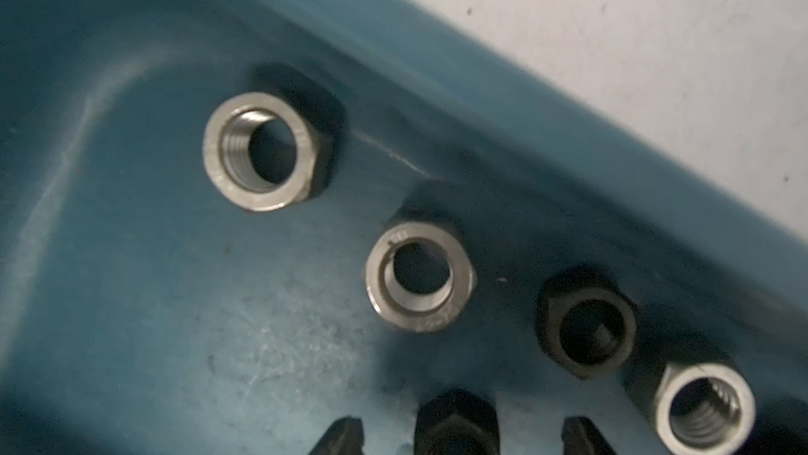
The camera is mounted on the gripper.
- If you cropped inward from the left edge of this photo, which would be cut off first, the silver nut @ (692,395) or the black nut @ (455,441)?
- The black nut.
- Should a centred tool travel towards or away from the left side of the frame to grab the silver nut @ (692,395)?
- Away from.
